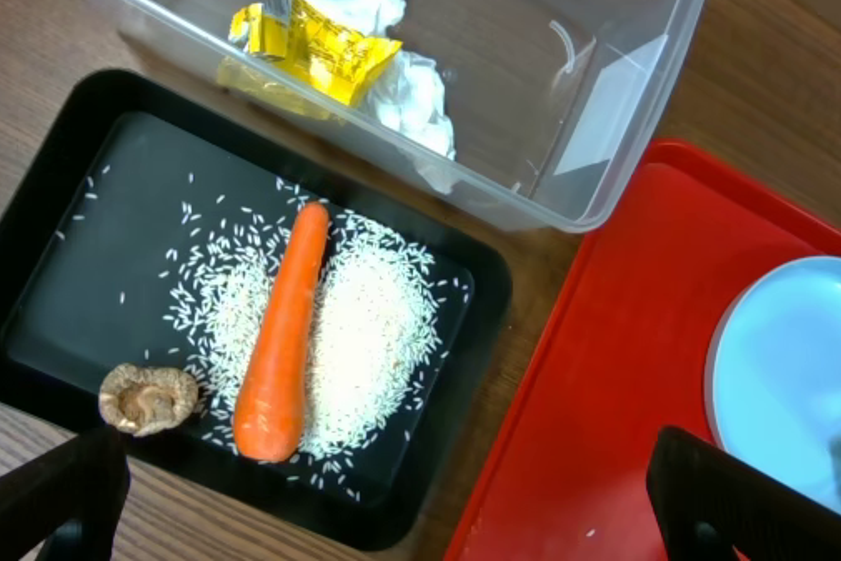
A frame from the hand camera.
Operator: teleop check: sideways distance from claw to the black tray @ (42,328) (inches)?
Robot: To line the gripper up with the black tray @ (42,328), it needs to move 8.0 in to the left.
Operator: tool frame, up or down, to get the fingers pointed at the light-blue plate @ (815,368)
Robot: To aim directly at the light-blue plate @ (815,368), the end effector must shift, in its own frame, down.
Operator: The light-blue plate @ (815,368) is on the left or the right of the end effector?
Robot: In the photo, the light-blue plate @ (815,368) is found to the right of the gripper.
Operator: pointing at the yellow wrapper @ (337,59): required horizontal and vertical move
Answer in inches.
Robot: The gripper is lined up with the yellow wrapper @ (337,59) once it moves 1.2 in to the left and 1.7 in up.
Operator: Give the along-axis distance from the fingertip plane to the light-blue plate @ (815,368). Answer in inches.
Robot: Only counting the approach direction, the light-blue plate @ (815,368) is forward of the fingertip plane by 9.8 in.
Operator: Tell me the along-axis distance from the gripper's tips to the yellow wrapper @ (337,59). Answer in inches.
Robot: Projected onto the approach axis, the distance from the fingertips to the yellow wrapper @ (337,59) comes to 9.4 in.
